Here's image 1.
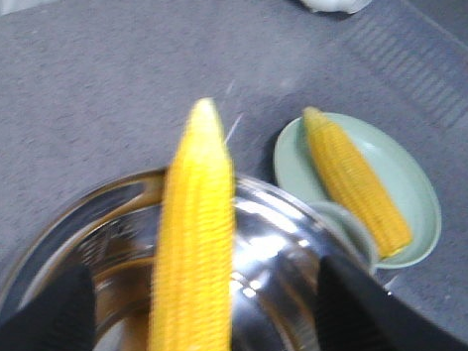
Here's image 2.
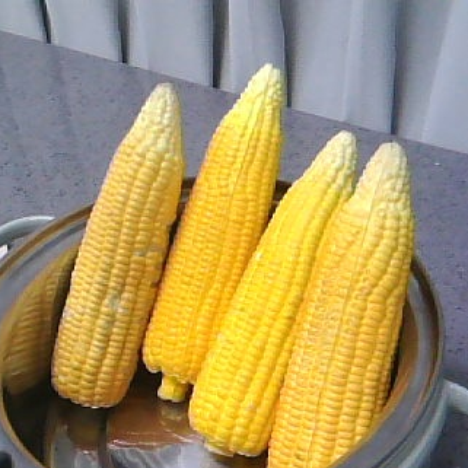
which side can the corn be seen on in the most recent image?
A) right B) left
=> B)
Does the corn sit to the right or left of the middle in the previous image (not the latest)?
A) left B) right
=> B)
